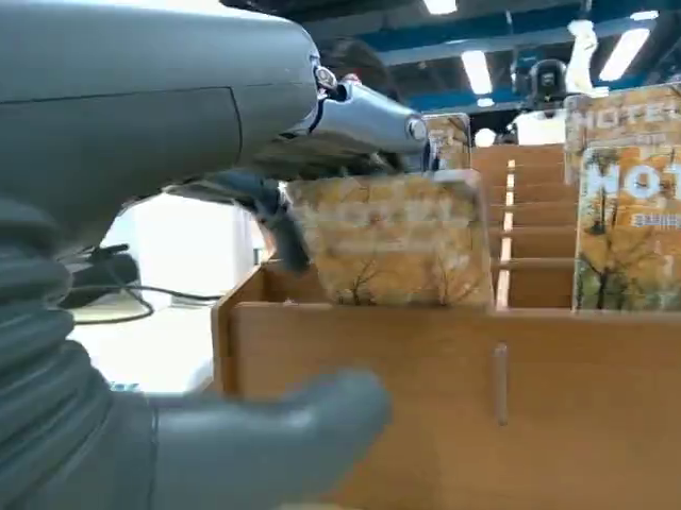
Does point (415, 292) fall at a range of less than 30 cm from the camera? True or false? True
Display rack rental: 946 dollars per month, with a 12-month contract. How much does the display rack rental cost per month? The display rack rental costs 946 dollars per month.
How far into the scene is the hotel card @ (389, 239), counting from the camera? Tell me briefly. Maybe 13.2 cm.
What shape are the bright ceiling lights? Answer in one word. Rectangular
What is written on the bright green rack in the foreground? The rack in the foreground is brown, not green, and its front panel has no visible writing.
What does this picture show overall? A grey robotic gripper is beside a brown wooden rack that holds printed magazines or cards with autumn trees on them.
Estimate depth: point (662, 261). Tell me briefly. 13.2 cm or so.
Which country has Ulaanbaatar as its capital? Mongolia
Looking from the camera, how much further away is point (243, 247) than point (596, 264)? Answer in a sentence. That's about 55.1 cm.
